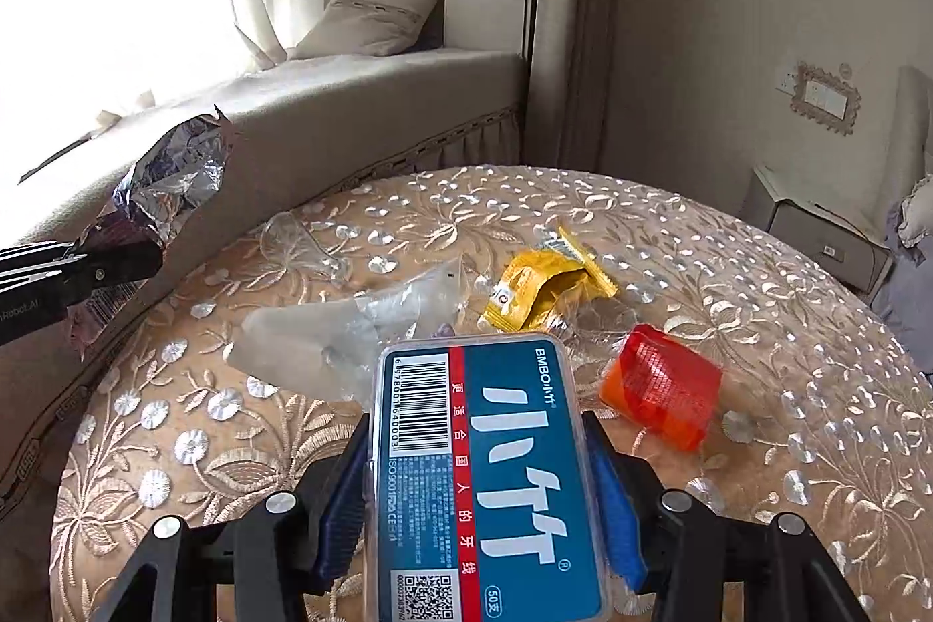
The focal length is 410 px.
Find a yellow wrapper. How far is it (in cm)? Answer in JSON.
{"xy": [537, 281], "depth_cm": 25.8}
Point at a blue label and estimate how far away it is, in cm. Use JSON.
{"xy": [487, 486], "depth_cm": 8.8}
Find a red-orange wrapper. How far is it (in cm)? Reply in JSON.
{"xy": [664, 386], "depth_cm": 18.4}
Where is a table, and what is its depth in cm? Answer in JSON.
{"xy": [815, 419], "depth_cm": 21.4}
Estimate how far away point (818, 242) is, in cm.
87.0
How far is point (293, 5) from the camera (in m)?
0.910
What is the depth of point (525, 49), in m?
0.904
